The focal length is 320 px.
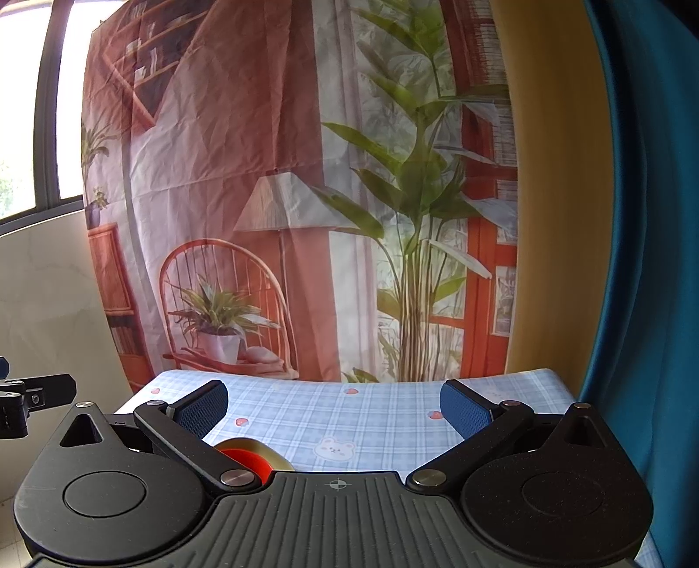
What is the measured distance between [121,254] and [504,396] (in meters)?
1.119

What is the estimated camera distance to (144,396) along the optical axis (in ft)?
2.231

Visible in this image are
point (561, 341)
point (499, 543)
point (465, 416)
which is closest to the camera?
point (499, 543)

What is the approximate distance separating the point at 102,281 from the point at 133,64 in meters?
0.743

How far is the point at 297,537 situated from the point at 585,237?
804mm

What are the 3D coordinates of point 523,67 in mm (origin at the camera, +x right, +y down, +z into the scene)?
(400, -504, 463)

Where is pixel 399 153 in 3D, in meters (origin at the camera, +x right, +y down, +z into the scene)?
(0.130, -0.307, 0.598)

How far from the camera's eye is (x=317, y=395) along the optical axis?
2.209ft

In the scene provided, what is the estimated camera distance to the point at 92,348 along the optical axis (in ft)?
3.489

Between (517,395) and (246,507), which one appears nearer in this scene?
(246,507)

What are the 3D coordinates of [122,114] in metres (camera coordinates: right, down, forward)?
(-0.644, -0.583, 0.710)

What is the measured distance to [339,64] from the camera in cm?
55.6

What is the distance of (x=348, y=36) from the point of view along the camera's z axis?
1.721 feet

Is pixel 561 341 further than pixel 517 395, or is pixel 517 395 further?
pixel 561 341

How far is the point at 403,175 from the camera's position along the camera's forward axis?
2.011 ft

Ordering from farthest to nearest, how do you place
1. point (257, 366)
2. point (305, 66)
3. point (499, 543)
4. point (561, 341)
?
point (257, 366) → point (561, 341) → point (305, 66) → point (499, 543)

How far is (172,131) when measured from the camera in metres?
0.696

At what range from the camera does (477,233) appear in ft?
2.005

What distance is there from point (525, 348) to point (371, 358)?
1.234ft

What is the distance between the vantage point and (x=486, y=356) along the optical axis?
68.1cm

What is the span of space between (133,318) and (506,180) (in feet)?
3.737

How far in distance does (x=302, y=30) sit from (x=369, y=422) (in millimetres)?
845

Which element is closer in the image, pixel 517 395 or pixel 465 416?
pixel 465 416
